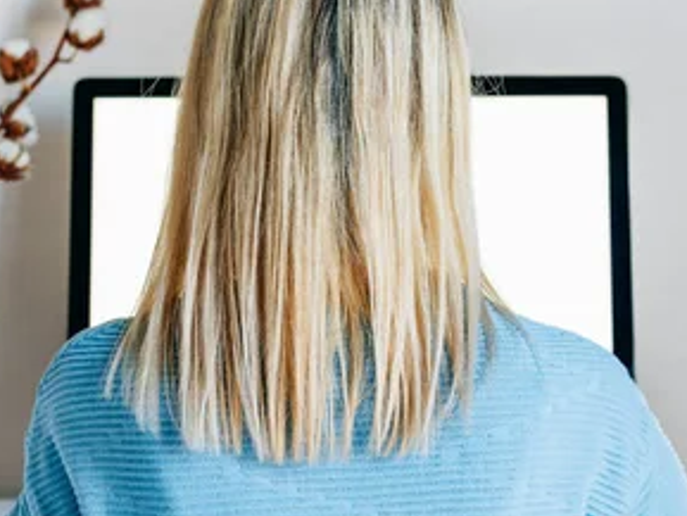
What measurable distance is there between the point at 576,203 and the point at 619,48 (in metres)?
0.24

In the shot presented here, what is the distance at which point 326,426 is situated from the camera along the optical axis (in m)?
0.83

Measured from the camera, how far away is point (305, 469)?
83 centimetres

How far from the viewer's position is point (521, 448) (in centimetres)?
84

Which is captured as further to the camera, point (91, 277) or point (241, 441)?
point (91, 277)

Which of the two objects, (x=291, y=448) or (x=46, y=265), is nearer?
(x=291, y=448)

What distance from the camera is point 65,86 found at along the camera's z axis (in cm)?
155

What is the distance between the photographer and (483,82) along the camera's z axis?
1419 millimetres

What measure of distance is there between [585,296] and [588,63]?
28 centimetres

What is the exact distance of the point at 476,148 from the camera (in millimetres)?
1406

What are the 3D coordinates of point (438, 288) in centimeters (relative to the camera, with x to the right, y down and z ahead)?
(6, 2, 87)

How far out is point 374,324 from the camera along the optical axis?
843 mm

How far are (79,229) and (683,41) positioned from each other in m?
0.65

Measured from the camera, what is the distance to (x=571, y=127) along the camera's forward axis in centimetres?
141

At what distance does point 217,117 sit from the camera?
0.90m

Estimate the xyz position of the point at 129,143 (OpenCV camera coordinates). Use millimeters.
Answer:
(-199, -106, 1405)

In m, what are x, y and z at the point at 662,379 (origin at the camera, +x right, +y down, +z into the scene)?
(0.34, 0.13, 1.59)

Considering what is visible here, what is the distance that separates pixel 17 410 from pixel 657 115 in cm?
74

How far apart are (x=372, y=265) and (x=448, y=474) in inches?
4.9

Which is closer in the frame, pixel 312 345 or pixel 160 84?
pixel 312 345

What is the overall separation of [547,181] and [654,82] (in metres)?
0.24
